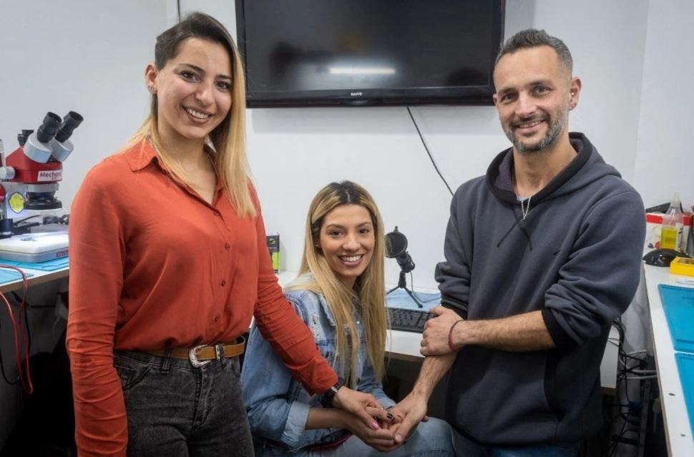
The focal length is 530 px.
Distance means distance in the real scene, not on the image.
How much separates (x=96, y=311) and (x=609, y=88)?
2.11 metres

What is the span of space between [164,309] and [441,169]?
171cm

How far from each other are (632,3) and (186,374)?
7.13ft

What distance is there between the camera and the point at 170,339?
1.13 metres

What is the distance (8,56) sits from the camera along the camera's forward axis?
2287 mm

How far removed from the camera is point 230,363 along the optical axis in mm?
1278

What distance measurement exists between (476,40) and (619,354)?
1.44 metres

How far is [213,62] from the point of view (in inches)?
47.5

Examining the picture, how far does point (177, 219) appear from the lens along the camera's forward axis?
1.11 metres

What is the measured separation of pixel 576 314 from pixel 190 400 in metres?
0.89

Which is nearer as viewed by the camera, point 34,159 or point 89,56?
point 34,159

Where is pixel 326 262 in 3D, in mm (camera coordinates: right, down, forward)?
(-64, 106, 1671)

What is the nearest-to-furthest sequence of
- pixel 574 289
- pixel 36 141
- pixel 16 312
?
pixel 574 289, pixel 36 141, pixel 16 312

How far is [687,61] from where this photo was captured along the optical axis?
208cm

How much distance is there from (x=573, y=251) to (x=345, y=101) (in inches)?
60.3

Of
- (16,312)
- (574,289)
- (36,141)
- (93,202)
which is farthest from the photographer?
(16,312)

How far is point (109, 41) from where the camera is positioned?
2.74 m

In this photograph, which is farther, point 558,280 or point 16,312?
point 16,312

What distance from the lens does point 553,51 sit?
1.37 meters

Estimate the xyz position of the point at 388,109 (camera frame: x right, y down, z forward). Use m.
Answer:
(0.20, -0.58, 2.57)

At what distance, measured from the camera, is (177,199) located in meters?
1.15

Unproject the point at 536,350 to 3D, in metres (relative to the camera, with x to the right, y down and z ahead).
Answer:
(0.48, 0.31, 1.34)

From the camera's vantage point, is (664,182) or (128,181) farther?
(664,182)
